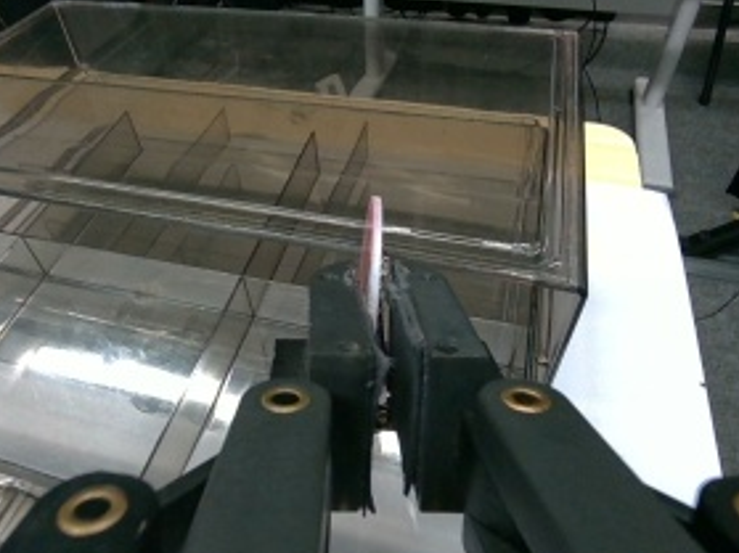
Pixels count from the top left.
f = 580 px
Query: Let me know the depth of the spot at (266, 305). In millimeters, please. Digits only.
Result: 160
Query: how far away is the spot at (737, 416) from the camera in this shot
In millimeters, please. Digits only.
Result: 948
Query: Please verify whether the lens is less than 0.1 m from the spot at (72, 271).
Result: No
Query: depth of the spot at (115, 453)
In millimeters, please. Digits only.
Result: 209
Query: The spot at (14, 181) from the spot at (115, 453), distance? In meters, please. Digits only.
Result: 0.107
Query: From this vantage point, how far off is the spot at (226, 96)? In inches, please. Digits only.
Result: 10.3
